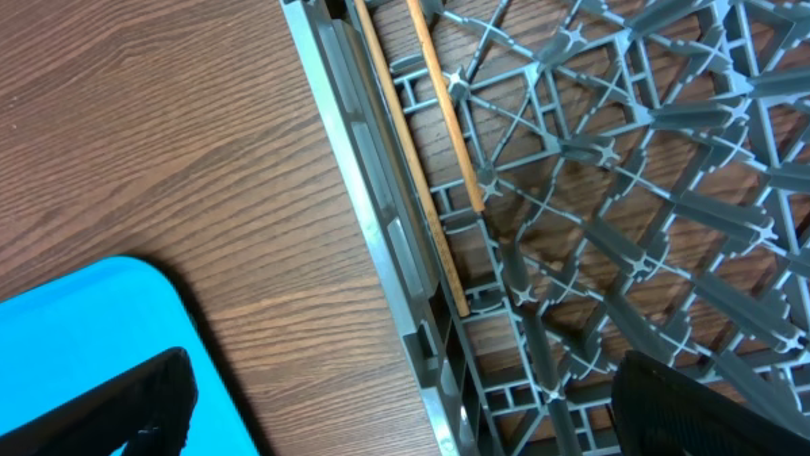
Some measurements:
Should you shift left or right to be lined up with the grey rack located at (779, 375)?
Right.
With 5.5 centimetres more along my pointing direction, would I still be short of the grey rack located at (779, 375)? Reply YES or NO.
YES.
